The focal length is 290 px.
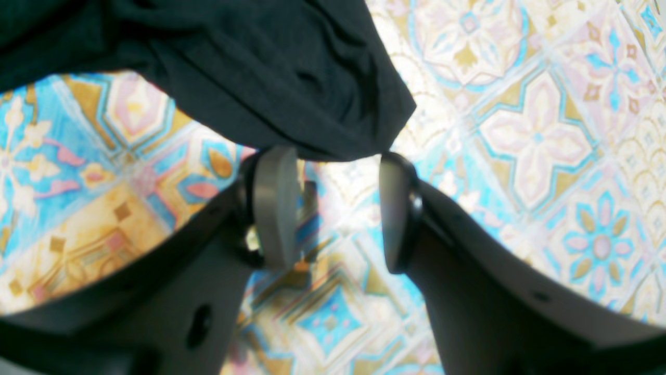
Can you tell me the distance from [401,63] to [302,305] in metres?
0.16

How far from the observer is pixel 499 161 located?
188 mm

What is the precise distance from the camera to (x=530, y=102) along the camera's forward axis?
0.633 feet

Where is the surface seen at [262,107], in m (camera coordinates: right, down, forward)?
(-0.038, -0.044, 0.156)

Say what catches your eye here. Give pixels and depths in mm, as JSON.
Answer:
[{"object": "t-shirt", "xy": [292, 84], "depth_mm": 160}]

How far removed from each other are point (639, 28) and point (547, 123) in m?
0.12

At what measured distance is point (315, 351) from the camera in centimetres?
16.4

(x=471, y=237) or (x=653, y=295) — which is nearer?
(x=471, y=237)

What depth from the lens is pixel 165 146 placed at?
6.07 inches

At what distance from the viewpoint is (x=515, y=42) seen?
19.2 centimetres

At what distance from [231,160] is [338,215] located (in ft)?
0.23

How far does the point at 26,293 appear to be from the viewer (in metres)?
0.14

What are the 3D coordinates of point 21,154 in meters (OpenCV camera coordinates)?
(-0.158, -0.017, 0.142)

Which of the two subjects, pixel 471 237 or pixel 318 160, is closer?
pixel 471 237

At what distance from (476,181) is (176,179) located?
180 mm

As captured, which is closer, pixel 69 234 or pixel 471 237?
pixel 471 237

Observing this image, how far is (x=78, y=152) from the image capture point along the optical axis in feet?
0.48

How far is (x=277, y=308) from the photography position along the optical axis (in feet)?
0.53
